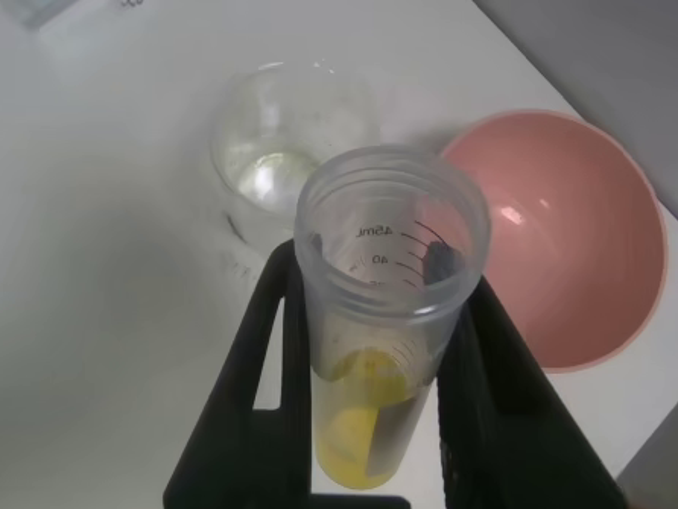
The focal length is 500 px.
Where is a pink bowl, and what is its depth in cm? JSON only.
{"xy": [576, 263], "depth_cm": 32.8}
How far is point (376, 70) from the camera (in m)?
0.355
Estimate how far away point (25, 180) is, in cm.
30.9
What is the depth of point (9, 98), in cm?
31.5
